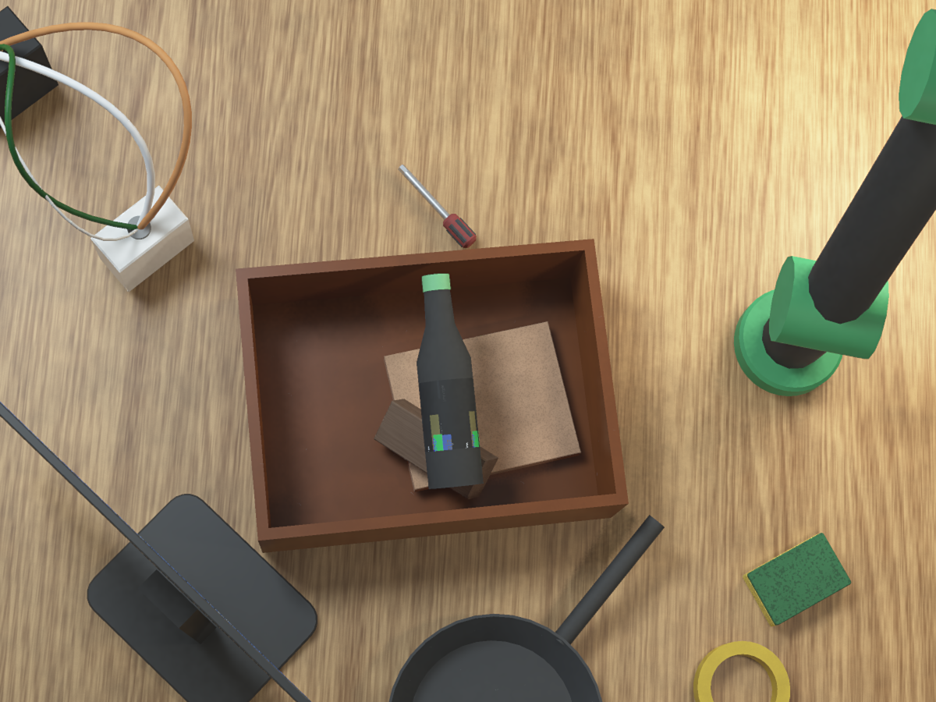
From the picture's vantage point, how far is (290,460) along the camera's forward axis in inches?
75.66

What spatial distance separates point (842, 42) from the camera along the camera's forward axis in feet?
6.878

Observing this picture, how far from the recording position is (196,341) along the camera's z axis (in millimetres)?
1947

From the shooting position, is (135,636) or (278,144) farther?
(278,144)

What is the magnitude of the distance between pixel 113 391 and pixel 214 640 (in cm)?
30.8

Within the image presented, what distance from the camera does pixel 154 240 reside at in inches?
74.03

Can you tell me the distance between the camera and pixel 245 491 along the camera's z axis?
1913 mm

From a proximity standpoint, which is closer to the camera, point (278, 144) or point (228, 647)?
point (228, 647)

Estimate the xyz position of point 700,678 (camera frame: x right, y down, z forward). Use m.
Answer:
(0.259, 0.366, 1.881)

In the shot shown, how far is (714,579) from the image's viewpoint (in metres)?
1.932

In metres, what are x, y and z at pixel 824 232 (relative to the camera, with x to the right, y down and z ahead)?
(0.431, -0.144, 2.038)

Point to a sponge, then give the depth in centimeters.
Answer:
[796, 579], 191.1 centimeters

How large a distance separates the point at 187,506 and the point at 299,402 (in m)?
0.174

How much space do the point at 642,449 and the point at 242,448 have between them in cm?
46.2

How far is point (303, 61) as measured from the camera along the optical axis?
6.677ft

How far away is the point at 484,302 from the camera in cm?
198.2

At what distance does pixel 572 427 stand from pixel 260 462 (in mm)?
369
